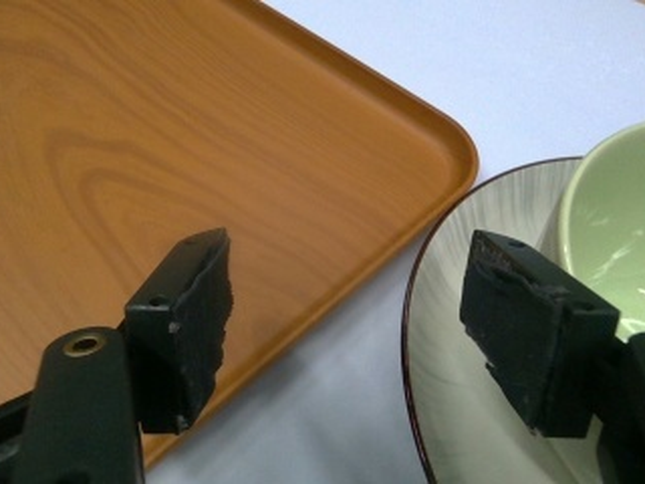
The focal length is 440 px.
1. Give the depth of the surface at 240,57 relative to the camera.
Looks like 0.246 m.
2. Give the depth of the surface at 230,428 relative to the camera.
Looks like 0.138 m.
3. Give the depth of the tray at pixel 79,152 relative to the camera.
Looks like 0.196 m.
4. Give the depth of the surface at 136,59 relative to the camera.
Looks like 0.239 m.
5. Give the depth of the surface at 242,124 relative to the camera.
Looks like 0.214 m.
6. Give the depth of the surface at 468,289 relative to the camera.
Looks like 0.098 m.
